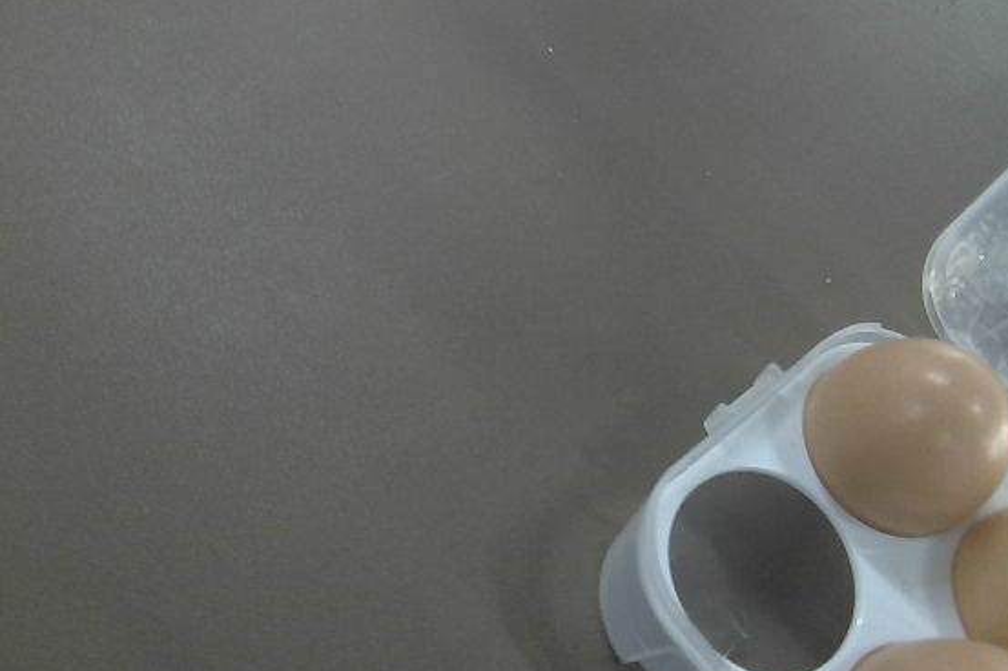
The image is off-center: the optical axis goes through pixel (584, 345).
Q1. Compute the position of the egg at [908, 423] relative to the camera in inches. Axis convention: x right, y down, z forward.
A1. [2.5, 0.6, 6.6]

